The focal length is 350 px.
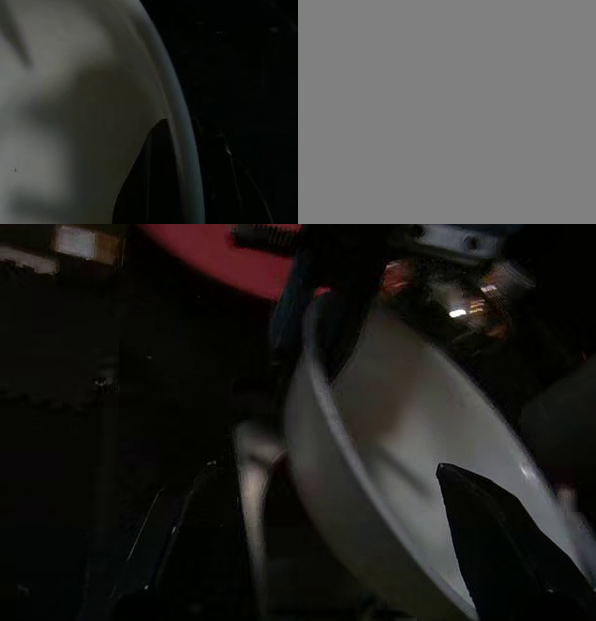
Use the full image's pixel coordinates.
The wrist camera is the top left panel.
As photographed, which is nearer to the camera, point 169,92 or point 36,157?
point 169,92

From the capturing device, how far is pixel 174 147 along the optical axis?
75 mm

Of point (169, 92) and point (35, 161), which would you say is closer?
point (169, 92)

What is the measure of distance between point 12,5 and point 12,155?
0.065m

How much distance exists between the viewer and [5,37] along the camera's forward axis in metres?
0.131

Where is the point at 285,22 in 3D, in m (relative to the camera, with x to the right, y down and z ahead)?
(0.067, -0.044, 0.165)

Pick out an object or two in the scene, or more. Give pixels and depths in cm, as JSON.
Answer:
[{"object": "bowl", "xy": [25, 143], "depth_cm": 14.6}]

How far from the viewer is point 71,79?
0.409ft

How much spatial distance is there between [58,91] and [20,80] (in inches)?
0.80

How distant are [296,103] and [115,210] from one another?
0.116 metres

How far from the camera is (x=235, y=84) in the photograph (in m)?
0.170

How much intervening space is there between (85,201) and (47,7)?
0.226 ft

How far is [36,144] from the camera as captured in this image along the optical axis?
142mm

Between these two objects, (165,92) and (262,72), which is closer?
(165,92)

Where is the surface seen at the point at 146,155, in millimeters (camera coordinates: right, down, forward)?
(-1, 10, 79)

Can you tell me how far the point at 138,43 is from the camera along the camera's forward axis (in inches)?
3.02

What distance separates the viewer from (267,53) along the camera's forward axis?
0.167 m

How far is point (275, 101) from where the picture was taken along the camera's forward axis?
16.3 centimetres
